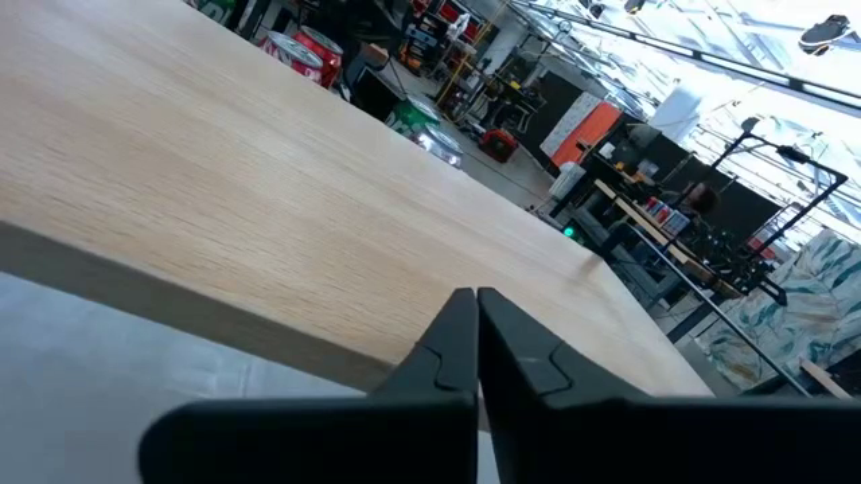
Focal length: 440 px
Are you pointing at the board at pixel (x=241, y=175) closely enough that the miss is under 3 centimeters?
Answer: No.
How much further along its pointing direction must the tool tip go to reach the level of the board at pixel (x=241, y=175), in centimeters? Tell me briefly.
Answer: 2.8 centimeters or so.
